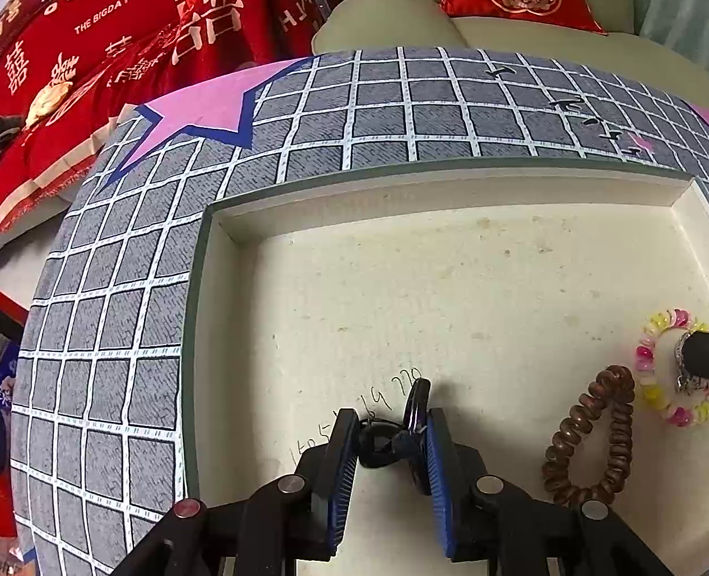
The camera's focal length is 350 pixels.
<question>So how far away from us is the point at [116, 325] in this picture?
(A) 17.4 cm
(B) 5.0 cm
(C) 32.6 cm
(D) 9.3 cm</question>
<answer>A</answer>
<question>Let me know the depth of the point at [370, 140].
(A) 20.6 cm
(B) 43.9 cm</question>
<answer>A</answer>
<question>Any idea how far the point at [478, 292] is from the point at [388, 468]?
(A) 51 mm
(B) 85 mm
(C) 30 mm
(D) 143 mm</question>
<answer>B</answer>
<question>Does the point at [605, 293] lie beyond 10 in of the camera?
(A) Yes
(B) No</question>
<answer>B</answer>
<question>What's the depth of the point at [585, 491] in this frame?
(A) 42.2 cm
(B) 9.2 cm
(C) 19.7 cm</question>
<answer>B</answer>
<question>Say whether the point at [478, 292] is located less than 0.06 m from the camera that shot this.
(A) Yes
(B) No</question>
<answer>B</answer>
